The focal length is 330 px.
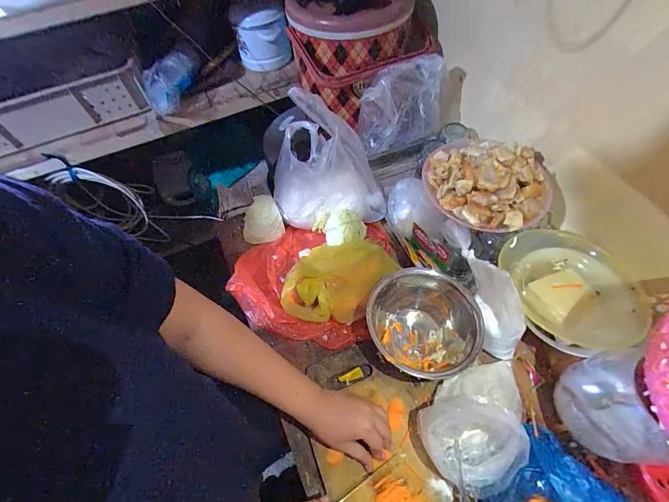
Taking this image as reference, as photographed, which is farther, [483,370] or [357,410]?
[483,370]

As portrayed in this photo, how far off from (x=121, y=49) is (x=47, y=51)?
18.0cm

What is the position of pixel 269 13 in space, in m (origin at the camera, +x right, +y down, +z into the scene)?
(-0.185, -0.673, 0.926)

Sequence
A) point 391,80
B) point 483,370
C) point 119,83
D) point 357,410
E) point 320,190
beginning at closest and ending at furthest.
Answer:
point 357,410 < point 483,370 < point 320,190 < point 391,80 < point 119,83

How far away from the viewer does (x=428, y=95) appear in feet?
2.369

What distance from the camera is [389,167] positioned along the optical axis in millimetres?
779

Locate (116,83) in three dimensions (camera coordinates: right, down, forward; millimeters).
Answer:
(-666, -509, 997)

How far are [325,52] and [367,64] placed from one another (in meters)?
0.093

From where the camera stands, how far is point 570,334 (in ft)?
1.648

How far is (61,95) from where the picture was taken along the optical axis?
38.37 inches

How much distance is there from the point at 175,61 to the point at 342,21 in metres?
0.642

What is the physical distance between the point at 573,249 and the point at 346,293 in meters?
0.419

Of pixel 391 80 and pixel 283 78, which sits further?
pixel 283 78

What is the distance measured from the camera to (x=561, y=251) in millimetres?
594

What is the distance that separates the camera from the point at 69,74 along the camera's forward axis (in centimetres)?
95.0

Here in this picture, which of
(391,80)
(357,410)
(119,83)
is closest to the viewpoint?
(357,410)

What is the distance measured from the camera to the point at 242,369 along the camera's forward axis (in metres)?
0.384

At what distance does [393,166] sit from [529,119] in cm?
28.5

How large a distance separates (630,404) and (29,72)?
5.023 feet

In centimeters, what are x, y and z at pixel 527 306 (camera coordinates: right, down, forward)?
(31.4, 9.1, 53.2)

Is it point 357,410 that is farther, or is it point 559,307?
point 559,307

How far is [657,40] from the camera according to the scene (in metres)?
0.434

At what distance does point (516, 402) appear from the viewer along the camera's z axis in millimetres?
499
